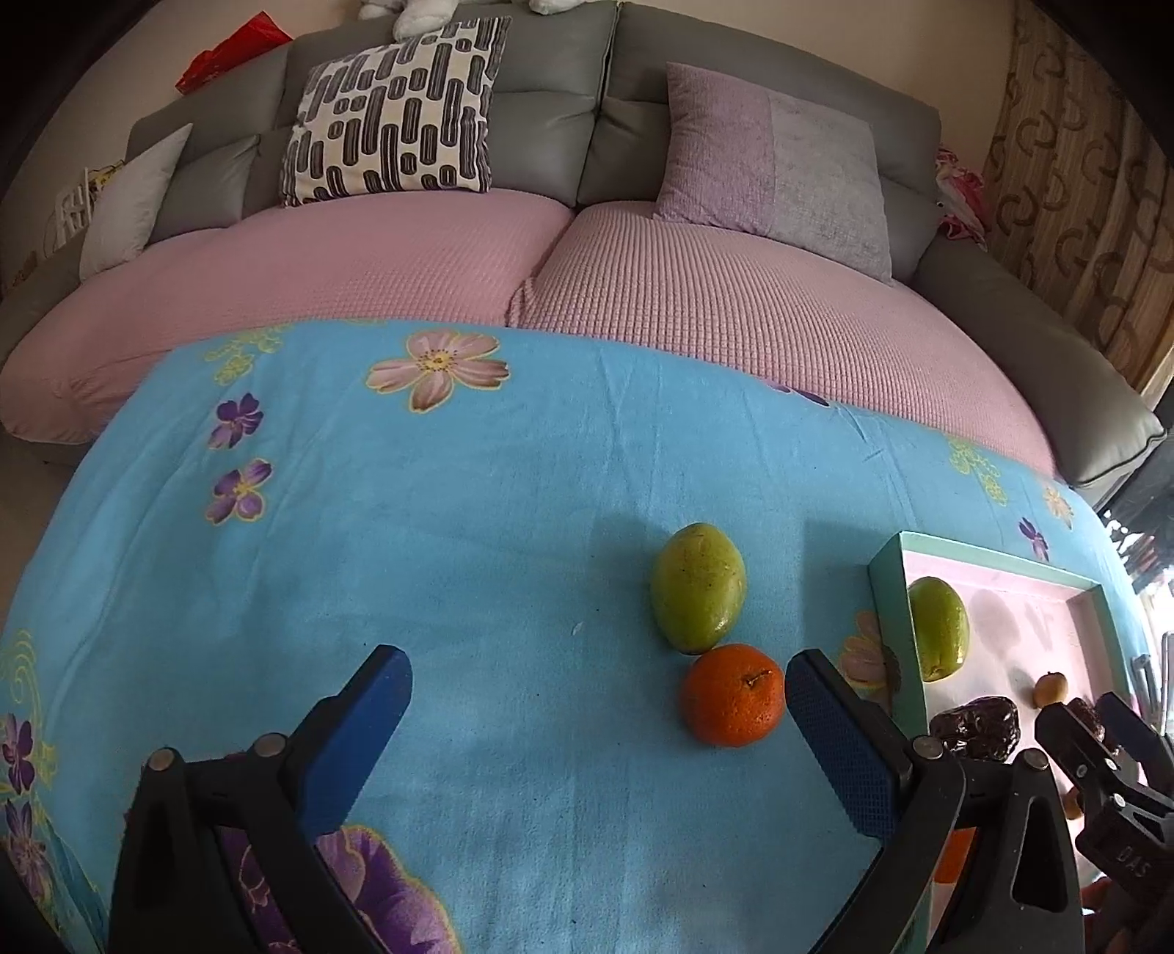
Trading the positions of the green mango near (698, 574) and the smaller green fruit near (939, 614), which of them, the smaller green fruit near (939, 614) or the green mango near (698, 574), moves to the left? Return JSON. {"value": "the smaller green fruit"}
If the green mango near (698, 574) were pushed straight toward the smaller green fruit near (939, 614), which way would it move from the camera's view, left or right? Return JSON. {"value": "right"}
